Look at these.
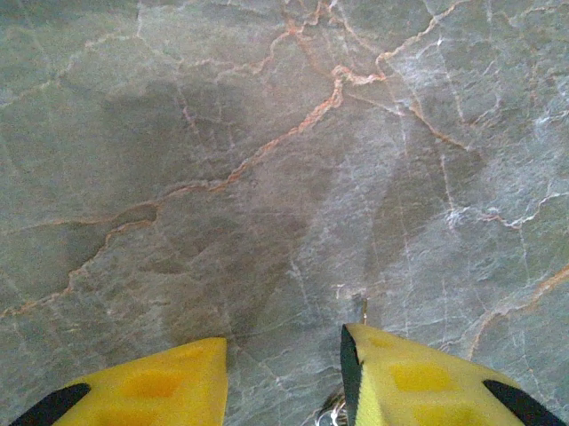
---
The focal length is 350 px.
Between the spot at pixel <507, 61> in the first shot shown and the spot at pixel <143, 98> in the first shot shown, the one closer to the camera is the spot at pixel <143, 98> in the first shot shown.
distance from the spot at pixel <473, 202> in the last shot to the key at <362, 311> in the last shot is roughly 5 centimeters
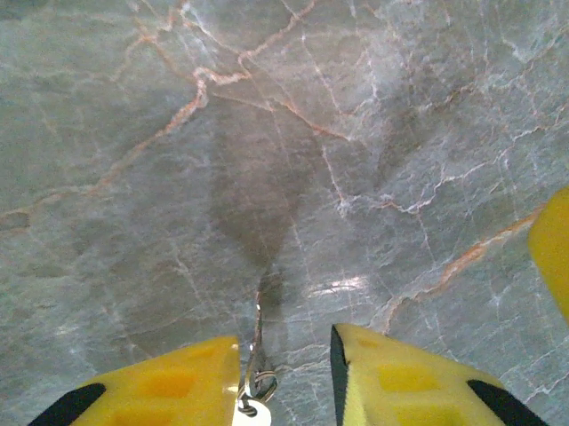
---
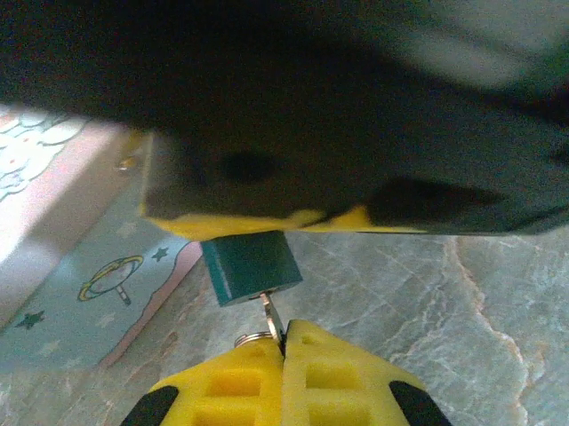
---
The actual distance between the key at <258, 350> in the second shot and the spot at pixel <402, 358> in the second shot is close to 5 centimeters.
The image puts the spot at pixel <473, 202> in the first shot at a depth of 11 centimeters.
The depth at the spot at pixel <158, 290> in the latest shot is 14 centimeters.
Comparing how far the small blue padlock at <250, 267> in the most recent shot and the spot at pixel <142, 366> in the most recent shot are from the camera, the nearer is the small blue padlock at <250, 267> in the most recent shot.
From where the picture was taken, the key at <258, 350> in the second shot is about 11 centimeters away.
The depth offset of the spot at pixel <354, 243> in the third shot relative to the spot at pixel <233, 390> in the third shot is 6 centimeters.
